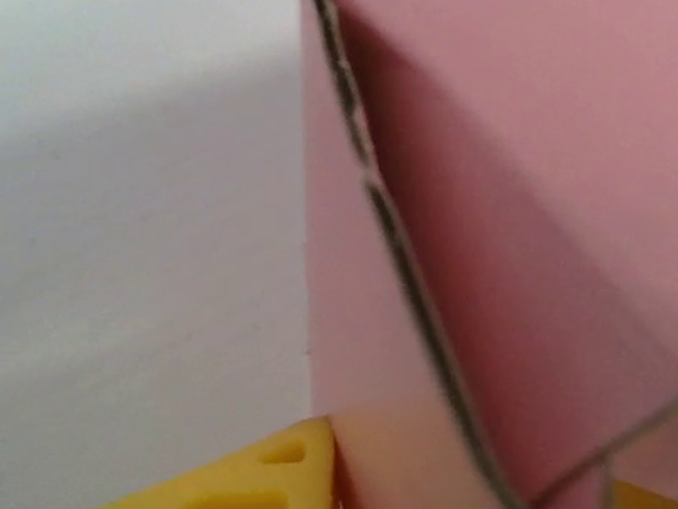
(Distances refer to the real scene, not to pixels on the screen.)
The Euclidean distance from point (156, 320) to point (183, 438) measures 24 mm.
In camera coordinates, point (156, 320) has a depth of 138 mm.
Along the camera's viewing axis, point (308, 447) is 84 mm out.
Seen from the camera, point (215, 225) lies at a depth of 147 mm.
